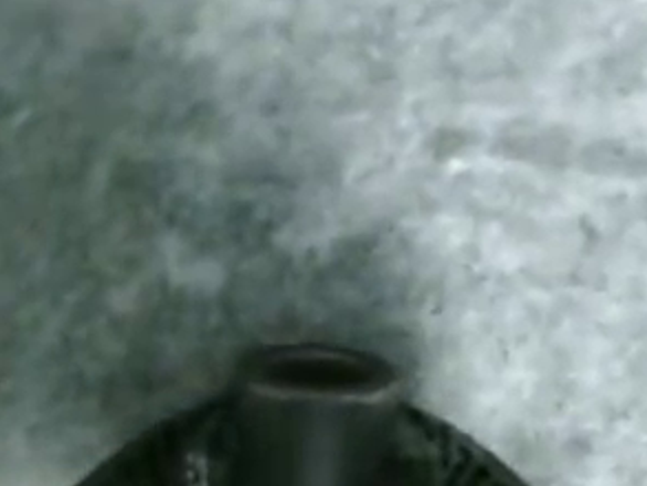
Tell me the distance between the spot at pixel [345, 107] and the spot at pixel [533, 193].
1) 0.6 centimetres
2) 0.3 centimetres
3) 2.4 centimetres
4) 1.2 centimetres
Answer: 3
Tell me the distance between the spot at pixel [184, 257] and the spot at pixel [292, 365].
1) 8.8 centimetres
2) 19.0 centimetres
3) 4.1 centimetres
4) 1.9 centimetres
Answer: 4
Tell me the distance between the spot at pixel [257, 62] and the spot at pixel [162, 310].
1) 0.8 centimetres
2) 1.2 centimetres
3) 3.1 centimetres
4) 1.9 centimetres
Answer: 3
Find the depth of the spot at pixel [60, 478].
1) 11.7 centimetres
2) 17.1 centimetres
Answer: 1
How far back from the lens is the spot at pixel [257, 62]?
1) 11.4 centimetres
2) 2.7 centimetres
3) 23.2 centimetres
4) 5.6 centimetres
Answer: 1
